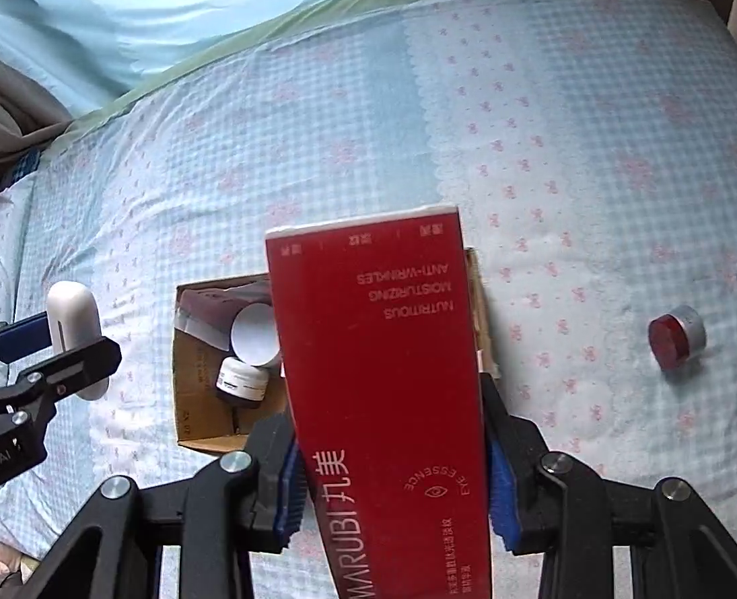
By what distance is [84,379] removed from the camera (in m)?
0.151

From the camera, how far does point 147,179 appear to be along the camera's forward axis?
2.033 feet

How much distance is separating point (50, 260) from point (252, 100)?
0.566 metres

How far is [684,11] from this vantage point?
37.8 centimetres

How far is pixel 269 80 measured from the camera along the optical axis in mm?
572

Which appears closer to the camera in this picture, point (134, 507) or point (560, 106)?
point (134, 507)

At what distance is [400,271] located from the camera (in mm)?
81

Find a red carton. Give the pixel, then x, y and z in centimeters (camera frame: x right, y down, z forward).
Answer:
[385, 412], at (0.3, 2.3, 8.3)

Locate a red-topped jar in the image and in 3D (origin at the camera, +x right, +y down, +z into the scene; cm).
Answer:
[677,341], at (28.1, 4.3, 30.0)

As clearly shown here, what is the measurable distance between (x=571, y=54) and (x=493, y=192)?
0.242 m

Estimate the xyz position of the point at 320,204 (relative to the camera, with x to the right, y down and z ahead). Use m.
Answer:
(-0.060, -0.116, 0.494)

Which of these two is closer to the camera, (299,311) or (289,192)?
(299,311)

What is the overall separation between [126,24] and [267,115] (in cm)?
67.8

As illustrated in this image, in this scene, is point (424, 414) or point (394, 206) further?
point (394, 206)

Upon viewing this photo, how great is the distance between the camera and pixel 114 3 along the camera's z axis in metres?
0.670

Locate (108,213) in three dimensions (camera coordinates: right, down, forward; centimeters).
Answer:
(-48.0, -15.0, 63.8)

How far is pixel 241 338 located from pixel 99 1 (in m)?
0.951

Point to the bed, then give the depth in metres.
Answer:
(628, 121), 0.389 metres

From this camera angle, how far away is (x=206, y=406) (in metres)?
0.427

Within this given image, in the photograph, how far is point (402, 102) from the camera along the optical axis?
19.26 inches
